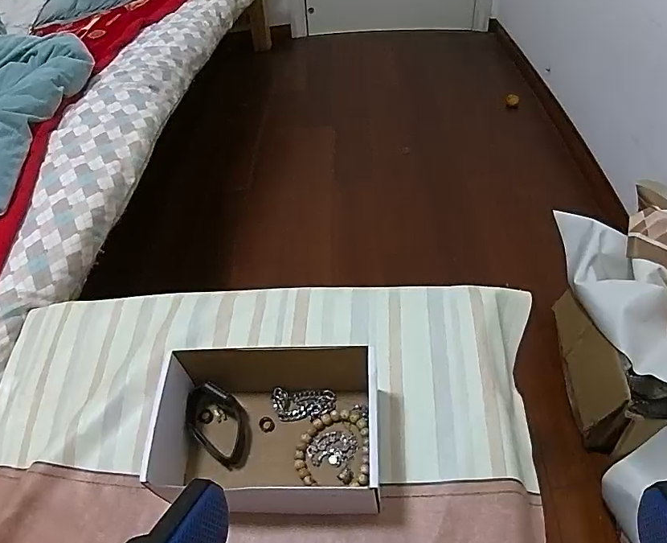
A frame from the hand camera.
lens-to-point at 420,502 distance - 36.8 cm
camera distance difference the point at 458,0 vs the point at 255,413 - 163.0 cm
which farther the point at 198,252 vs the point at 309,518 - The point at 198,252
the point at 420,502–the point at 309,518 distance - 9.3 cm
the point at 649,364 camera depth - 67.8 cm
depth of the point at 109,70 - 99.5 cm
